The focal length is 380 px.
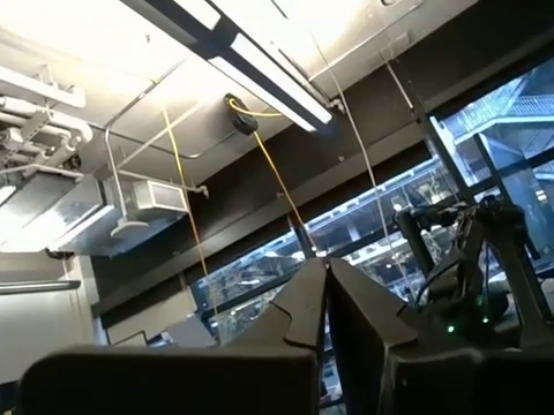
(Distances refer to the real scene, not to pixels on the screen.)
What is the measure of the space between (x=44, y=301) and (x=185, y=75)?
287.0 cm

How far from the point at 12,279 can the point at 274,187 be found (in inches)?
108.13

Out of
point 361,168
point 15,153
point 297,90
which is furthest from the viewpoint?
point 361,168

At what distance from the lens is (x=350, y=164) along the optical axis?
298.6cm

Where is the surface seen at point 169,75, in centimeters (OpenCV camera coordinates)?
(-69.9, -85.6, 243.4)

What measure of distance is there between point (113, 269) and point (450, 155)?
351.3 centimetres

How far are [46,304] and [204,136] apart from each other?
2.463 meters

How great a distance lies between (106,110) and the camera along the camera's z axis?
8.416 feet

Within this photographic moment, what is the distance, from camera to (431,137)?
8.864 ft

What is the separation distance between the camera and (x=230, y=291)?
141.54 inches

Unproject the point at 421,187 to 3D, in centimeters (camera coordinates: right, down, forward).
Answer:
(114.8, -15.9, 294.1)

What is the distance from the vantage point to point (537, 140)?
2667 millimetres

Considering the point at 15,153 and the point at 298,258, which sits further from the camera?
the point at 298,258

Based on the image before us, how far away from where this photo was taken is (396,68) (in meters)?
2.895

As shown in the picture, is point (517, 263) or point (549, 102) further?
point (549, 102)

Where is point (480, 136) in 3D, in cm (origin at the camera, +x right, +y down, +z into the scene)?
(150.7, -52.4, 273.1)

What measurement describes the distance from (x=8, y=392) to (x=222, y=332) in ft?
5.507

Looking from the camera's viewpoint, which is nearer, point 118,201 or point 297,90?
point 297,90

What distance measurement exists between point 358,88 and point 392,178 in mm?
782

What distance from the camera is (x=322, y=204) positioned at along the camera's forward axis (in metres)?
3.264

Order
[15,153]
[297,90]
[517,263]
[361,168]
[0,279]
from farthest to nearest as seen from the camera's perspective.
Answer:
1. [0,279]
2. [361,168]
3. [15,153]
4. [297,90]
5. [517,263]

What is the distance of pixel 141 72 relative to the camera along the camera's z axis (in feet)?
7.748

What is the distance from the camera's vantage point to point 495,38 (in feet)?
8.529
